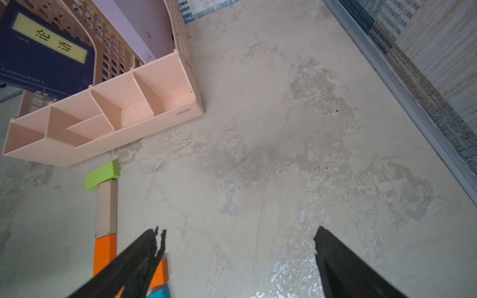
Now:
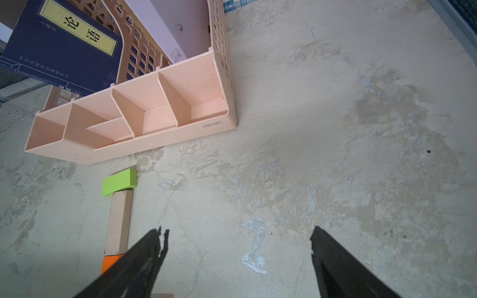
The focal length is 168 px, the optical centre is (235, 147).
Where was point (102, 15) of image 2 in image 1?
[68, 28]
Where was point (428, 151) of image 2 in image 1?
[337, 110]
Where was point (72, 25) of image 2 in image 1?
[44, 37]
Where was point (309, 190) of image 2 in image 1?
[263, 150]
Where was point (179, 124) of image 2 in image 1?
[155, 114]
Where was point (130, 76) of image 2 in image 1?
[105, 79]
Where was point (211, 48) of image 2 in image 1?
[175, 50]
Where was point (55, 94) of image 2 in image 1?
[28, 102]
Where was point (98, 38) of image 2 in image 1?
[69, 48]
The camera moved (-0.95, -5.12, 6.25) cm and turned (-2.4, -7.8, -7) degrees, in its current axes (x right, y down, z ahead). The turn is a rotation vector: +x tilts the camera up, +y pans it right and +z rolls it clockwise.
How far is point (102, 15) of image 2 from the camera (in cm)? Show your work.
Match in image 1: (68, 28)
Lens distortion: small, but non-square pixels can throw off triangulation
Estimated depth ≈ 36.7 cm
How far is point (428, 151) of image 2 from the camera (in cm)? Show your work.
Match in image 1: (337, 110)
Lens distortion: small
Without the rotation = (337, 110) rotated by (2.4, 7.8, 7) degrees = (377, 114)
Parallax in x = 377 - 428 = -51 px
Pixels from centre = 377 - 235 = 142 px
Depth = (focal length · move right - pixels from centre · move ahead) / parallax = (168 · (-0.95) - 142 · 6.25) / (-51) = (-159.6 - 887.5) / (-51) = -1047.1 / (-51) = 20.5 cm
